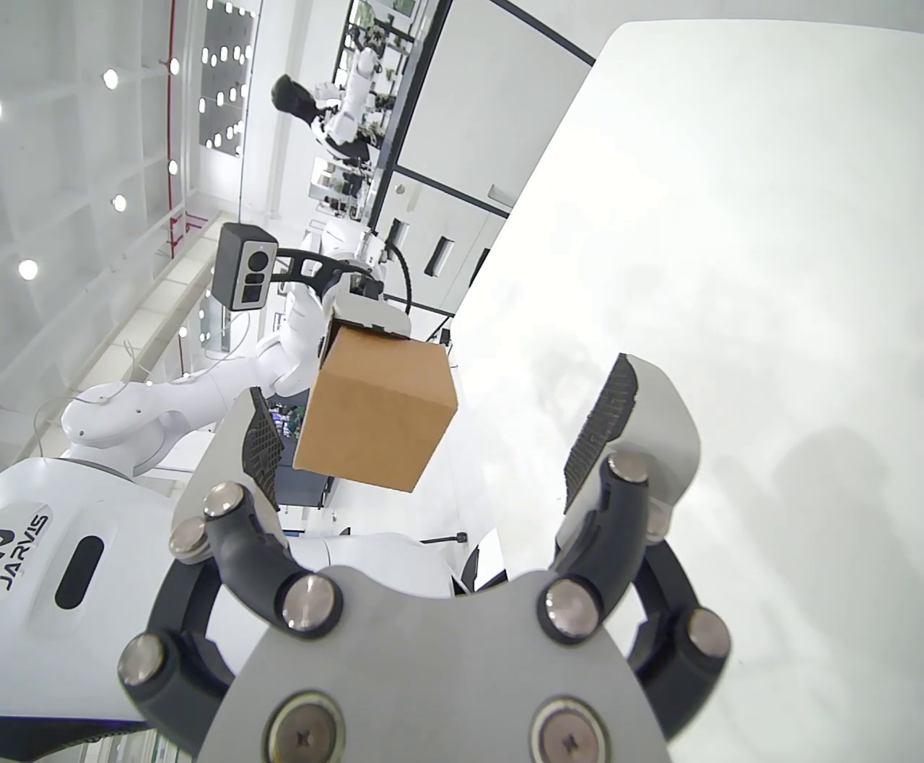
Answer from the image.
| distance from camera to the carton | 20.0 cm |
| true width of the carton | 8.0 cm |
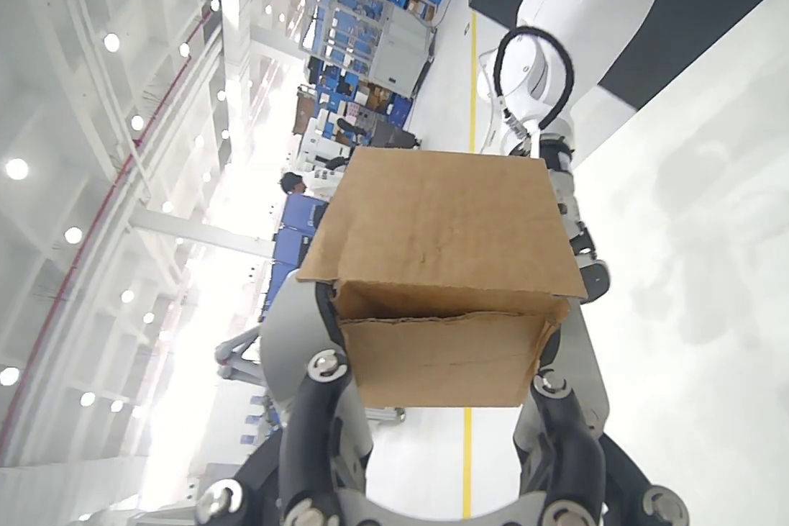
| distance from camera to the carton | 11.0 cm |
